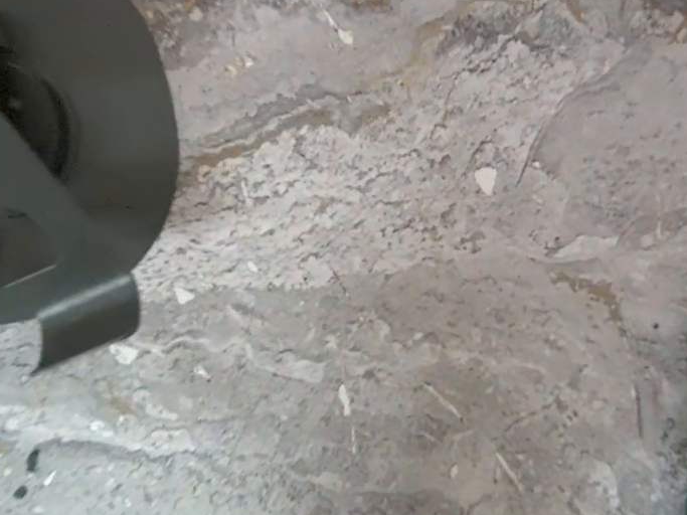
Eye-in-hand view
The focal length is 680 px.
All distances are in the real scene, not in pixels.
How far is point (286, 352) away from point (78, 284)?
Answer:
Around 4.9 cm.
what is distance of point (417, 67) to the camera
Answer:
Around 15.9 cm.
Range to point (140, 8)?
Answer:
Around 16.7 cm.
